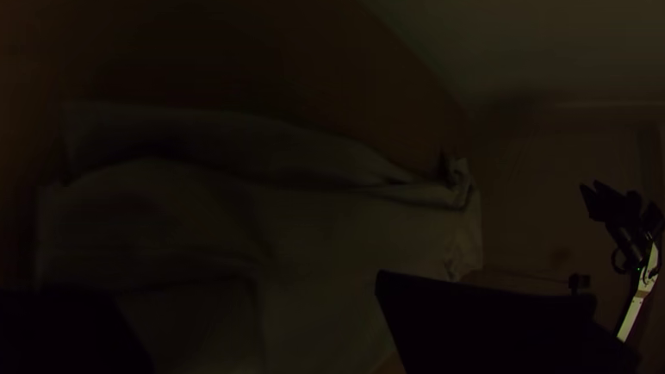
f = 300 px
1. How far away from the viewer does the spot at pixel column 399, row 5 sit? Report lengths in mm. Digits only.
347
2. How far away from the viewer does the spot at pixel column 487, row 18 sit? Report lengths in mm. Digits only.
371
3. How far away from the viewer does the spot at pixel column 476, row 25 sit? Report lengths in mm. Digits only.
397
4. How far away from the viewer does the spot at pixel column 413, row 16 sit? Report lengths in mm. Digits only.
379
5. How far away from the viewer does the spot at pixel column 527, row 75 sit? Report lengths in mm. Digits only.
573
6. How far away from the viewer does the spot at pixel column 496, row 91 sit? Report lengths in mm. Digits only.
707
